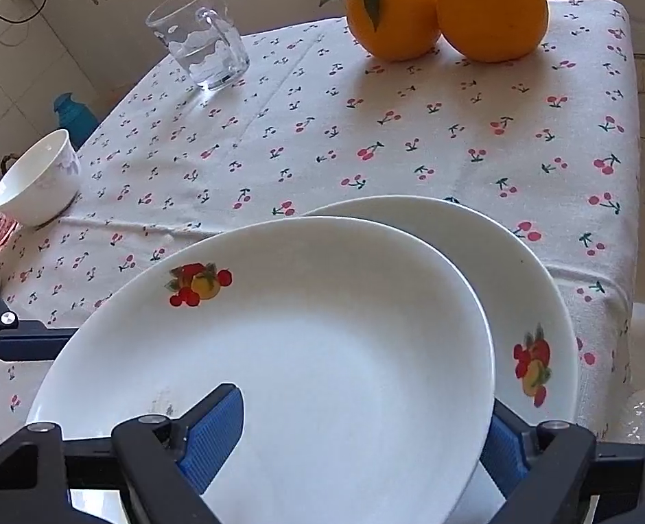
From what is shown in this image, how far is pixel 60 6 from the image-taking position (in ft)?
5.062

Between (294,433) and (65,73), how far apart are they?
2.068m

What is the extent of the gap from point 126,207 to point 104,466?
362 millimetres

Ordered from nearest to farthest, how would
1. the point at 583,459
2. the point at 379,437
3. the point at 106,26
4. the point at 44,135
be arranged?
the point at 583,459
the point at 379,437
the point at 106,26
the point at 44,135

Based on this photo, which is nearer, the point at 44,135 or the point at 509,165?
the point at 509,165

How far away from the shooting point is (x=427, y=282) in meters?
0.155

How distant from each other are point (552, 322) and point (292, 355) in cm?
9.4

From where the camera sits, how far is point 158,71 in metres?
0.613

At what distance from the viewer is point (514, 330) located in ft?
0.599

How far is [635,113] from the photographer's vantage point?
26.9cm

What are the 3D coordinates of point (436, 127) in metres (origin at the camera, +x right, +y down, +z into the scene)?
(0.073, -0.087, 0.318)

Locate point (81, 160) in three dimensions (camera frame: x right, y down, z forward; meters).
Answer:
(-0.276, -0.117, 0.532)

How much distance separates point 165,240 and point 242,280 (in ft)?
0.585

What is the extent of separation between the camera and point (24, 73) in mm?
1616

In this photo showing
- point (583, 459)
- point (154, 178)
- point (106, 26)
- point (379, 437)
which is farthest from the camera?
point (106, 26)

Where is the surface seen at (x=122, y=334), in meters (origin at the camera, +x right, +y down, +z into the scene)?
(-0.080, 0.028, 0.192)

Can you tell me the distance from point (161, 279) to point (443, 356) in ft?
0.397

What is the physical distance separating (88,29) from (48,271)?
1603mm

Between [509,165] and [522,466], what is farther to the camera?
[509,165]

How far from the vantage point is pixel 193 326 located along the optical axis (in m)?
0.201

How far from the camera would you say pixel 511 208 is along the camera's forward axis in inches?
9.98

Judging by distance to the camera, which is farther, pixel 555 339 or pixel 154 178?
pixel 154 178

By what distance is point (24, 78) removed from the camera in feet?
5.321
